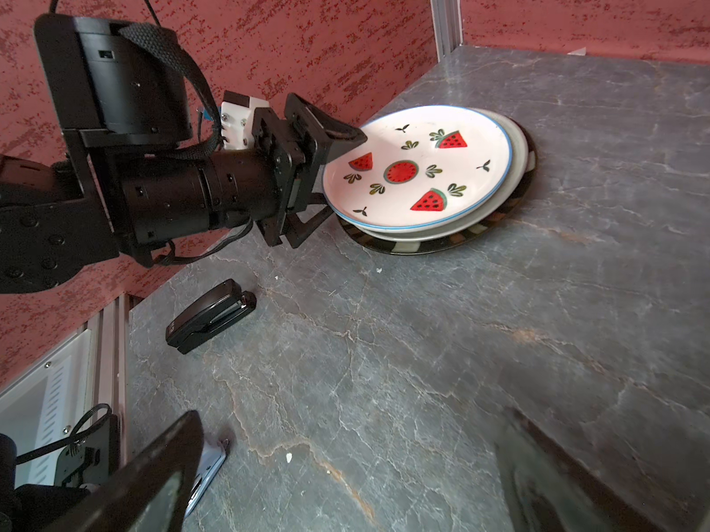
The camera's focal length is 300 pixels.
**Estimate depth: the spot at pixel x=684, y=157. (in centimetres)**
27.6 centimeters

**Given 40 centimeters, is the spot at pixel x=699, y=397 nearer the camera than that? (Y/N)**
Y

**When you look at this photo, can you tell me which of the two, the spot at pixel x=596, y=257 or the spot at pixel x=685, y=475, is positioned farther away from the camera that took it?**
the spot at pixel x=596, y=257

